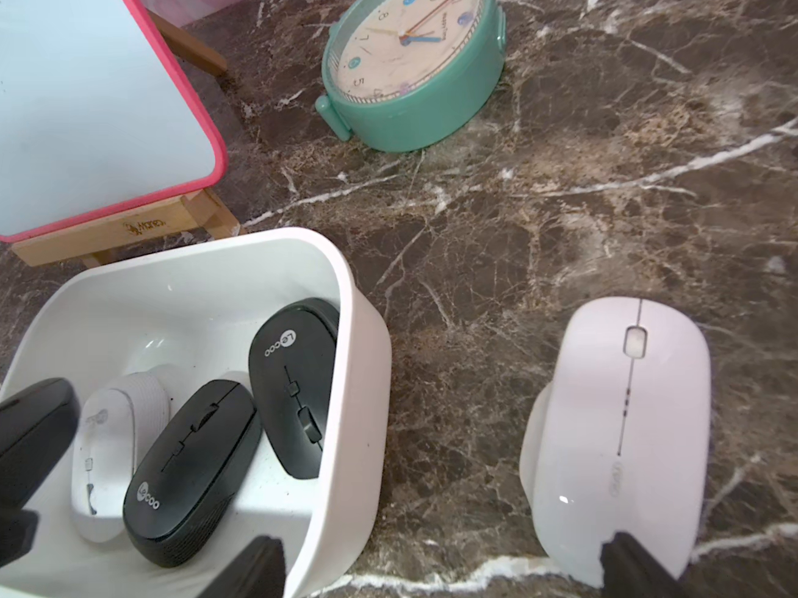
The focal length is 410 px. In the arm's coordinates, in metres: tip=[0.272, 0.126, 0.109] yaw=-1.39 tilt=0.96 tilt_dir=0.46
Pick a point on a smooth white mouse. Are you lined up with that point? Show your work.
Smooth white mouse: pixel (617, 433)
Going straight down, the gripper lands at: (520, 548)
Gap right in the picture ≈ 0.045 m
Gap up in the picture ≈ 0.036 m
Picture right, in the arm's axes = (cos(yaw), sin(yaw)) = (cos(-1.39), sin(-1.39)) = (0.180, -0.984)
Picture up, in the arm's axes = (-sin(yaw), cos(yaw)) = (0.984, 0.180)
Move = gap right × picture right + gap up × picture up = 0.045 × (0.180, -0.984) + 0.036 × (0.984, 0.180) = (0.044, -0.038) m
Target = tip + move = (0.272, 0.126) + (0.044, -0.038) = (0.316, 0.088) m
Distance to move = √(0.044² + (-0.038)²) = 0.058 m
Lined up (within 0.02 m)? 0.058 ≥ 0.02, so no
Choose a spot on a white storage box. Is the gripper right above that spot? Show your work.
White storage box: pixel (165, 313)
Going straight down, the gripper lands at: (520, 548)
Gap right in the picture ≈ -0.233 m
Gap up in the picture ≈ 0.134 m
Picture right, in the arm's axes = (cos(yaw), sin(yaw)) = (cos(-1.39), sin(-1.39)) = (0.180, -0.984)
Picture up, in the arm's axes = (-sin(yaw), cos(yaw)) = (0.984, 0.180)
Move = gap right × picture right + gap up × picture up = -0.233 × (0.180, -0.984) + 0.134 × (0.984, 0.180) = (0.090, 0.253) m
Target = tip + move = (0.272, 0.126) + (0.090, 0.253) = (0.362, 0.379) m
Distance to move = √(0.090² + 0.253²) = 0.269 m
Lined up (within 0.02 m)? 0.269 ≥ 0.02, so no
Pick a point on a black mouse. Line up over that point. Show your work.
Black mouse: pixel (190, 473)
Going straight down, the gripper lands at: (520, 548)
Gap right in the picture ≈ -0.169 m
Gap up in the picture ≈ 0.032 m
Picture right, in the arm's axes = (cos(yaw), sin(yaw)) = (cos(-1.39), sin(-1.39)) = (0.180, -0.984)
Picture up, in the arm's axes = (-sin(yaw), cos(yaw)) = (0.984, 0.180)
Move = gap right × picture right + gap up × picture up = -0.169 × (0.180, -0.984) + 0.032 × (0.984, 0.180) = (0.001, 0.172) m
Target = tip + move = (0.272, 0.126) + (0.001, 0.172) = (0.273, 0.298) m
Distance to move = √(0.001² + 0.172²) = 0.172 m
Already lined up (within 0.02 m)? 0.172 ≥ 0.02, so no
